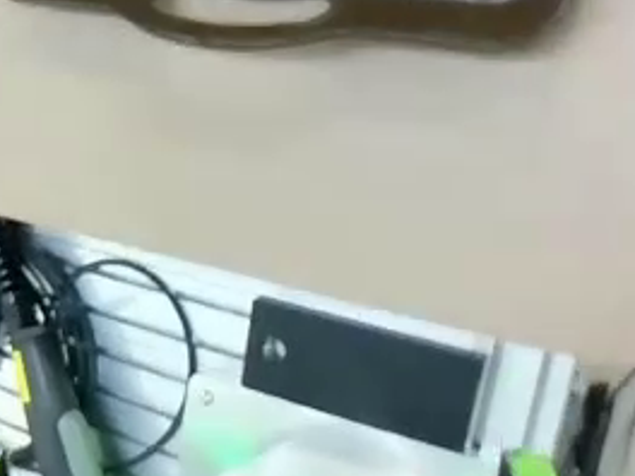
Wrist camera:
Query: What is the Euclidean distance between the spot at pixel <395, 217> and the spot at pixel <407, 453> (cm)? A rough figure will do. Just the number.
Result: 20
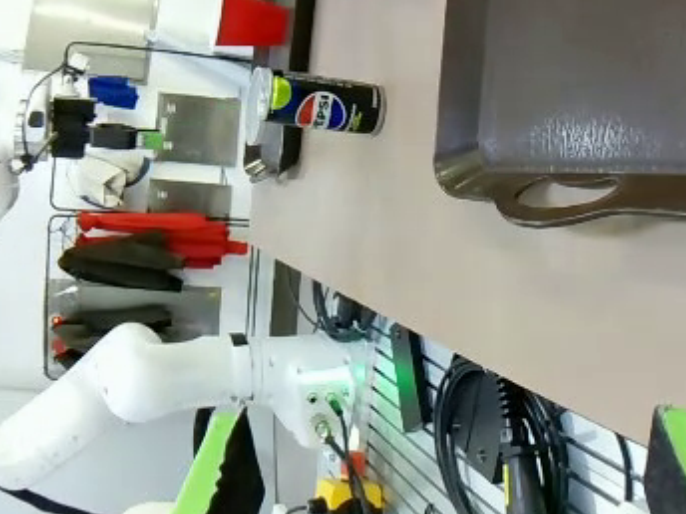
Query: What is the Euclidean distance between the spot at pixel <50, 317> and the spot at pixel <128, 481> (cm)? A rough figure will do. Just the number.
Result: 115
